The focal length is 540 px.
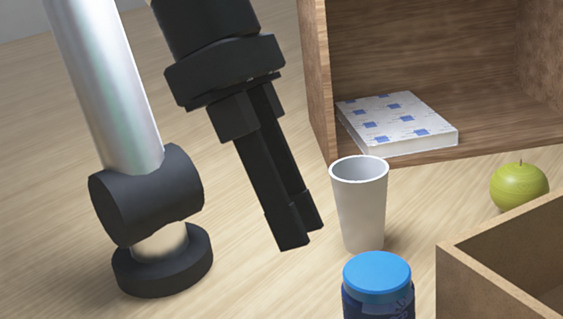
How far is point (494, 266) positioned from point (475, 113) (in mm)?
552

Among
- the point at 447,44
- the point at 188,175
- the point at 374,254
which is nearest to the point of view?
the point at 374,254

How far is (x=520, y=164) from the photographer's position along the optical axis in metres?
0.70

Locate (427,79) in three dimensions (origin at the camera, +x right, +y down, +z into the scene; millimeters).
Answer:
(299, -163, 1100)

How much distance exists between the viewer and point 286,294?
0.63m

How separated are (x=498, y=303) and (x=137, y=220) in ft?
1.25

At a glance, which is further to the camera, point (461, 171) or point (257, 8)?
point (257, 8)

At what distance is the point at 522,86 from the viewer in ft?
3.54

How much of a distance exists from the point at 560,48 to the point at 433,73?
9.40 inches

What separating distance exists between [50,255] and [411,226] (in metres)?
0.51

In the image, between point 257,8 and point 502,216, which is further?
point 257,8

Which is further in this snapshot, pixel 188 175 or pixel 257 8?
pixel 257 8

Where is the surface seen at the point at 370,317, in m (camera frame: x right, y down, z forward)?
(0.076, 0.135, 0.460)

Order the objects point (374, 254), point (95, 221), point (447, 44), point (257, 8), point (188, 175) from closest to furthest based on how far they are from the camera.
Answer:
point (374, 254) < point (188, 175) < point (95, 221) < point (447, 44) < point (257, 8)

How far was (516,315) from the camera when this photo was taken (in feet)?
1.36

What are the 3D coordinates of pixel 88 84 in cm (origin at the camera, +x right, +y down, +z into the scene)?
(-21.0, -8.2, 58.7)

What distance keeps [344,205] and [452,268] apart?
0.20 metres

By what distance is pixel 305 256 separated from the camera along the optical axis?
0.69 metres

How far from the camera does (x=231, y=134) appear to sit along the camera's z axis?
38.9cm

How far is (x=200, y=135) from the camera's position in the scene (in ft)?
3.66

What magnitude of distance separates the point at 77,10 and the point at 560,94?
0.81 m

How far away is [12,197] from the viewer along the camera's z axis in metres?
0.96

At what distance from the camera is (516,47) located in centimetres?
107.9
